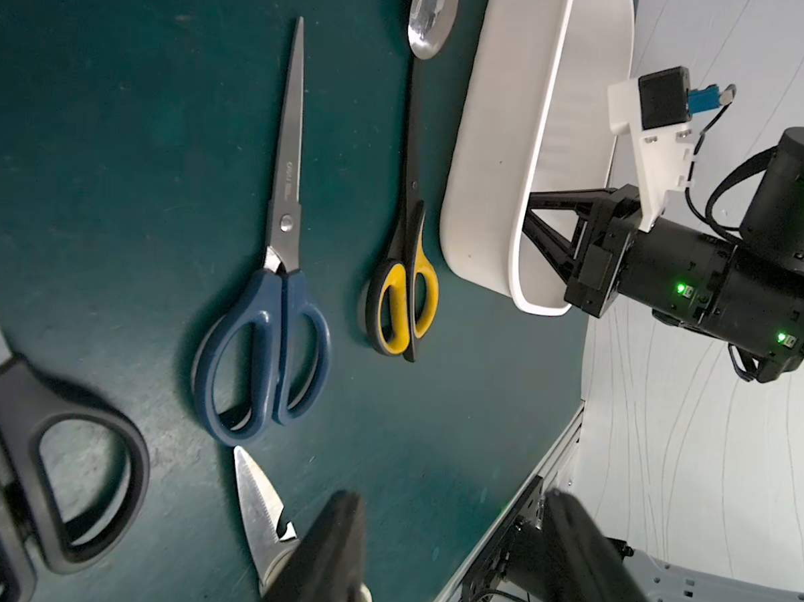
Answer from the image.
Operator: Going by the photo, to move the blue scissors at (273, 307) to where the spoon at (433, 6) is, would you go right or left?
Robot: Right
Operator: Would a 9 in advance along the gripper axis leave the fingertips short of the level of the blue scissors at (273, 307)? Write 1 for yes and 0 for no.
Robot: 0
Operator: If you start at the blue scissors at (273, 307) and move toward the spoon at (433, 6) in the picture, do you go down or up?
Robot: Up
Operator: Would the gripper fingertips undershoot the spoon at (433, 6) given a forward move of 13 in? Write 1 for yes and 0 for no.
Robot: 0
